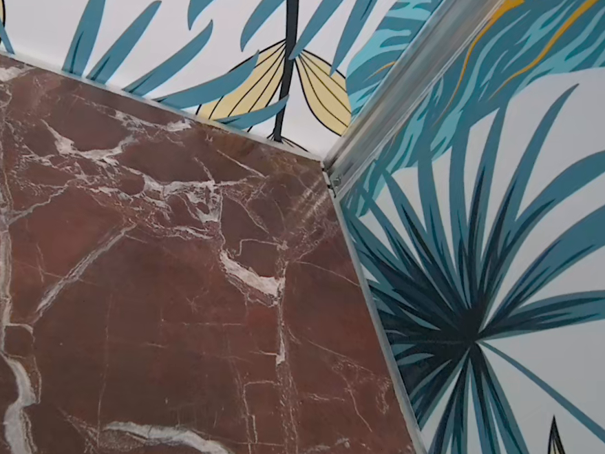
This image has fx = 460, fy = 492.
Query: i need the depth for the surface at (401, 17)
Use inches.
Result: Its depth is about 21 in.
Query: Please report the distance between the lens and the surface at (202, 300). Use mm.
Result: Somewhere near 365 mm.
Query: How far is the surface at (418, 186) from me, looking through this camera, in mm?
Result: 559 mm, roughly.
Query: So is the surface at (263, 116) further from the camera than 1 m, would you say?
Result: No.
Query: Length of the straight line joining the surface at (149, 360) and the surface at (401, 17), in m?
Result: Close to 0.43 m.
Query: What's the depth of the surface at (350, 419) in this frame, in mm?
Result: 382 mm.
